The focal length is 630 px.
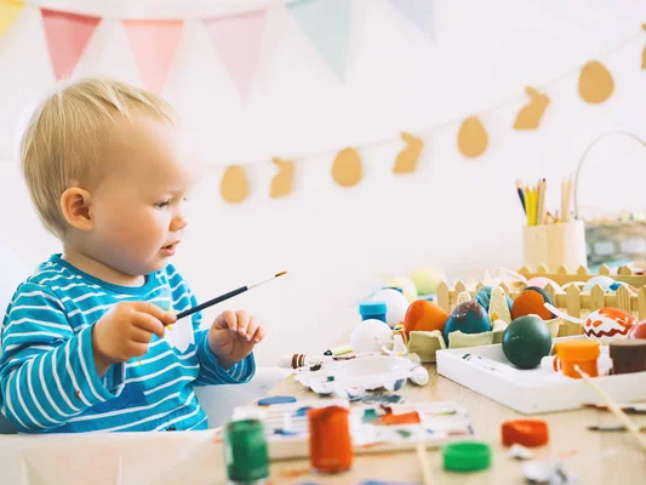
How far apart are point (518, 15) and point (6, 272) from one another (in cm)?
145

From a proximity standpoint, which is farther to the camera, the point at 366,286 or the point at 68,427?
the point at 366,286

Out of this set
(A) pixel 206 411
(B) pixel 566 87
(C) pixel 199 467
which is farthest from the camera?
(B) pixel 566 87

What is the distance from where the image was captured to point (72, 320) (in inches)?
33.7

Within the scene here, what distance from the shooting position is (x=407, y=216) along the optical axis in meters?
1.96

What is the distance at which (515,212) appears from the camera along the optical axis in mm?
1810

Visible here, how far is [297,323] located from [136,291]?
3.89 ft

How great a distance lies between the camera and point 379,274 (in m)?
1.99

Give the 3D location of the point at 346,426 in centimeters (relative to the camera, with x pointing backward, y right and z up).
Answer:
(-43, 2, -13)

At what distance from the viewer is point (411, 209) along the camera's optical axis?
195 cm

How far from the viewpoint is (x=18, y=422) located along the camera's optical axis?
0.76 meters

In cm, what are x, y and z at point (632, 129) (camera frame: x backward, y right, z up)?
(-162, 78, 29)

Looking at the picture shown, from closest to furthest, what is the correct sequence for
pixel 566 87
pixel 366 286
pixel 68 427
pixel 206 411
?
1. pixel 68 427
2. pixel 206 411
3. pixel 566 87
4. pixel 366 286

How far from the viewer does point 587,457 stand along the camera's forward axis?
0.42 metres

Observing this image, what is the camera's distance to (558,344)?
0.61 metres

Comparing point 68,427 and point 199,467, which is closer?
point 199,467

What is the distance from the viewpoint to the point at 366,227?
2014mm

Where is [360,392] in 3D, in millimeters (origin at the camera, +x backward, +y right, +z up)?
(-630, 37, -149)

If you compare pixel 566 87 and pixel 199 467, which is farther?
pixel 566 87

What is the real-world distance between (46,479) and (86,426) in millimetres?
164

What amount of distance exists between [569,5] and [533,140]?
0.36m

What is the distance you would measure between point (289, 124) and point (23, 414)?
1490 millimetres

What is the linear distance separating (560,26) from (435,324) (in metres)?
1.20
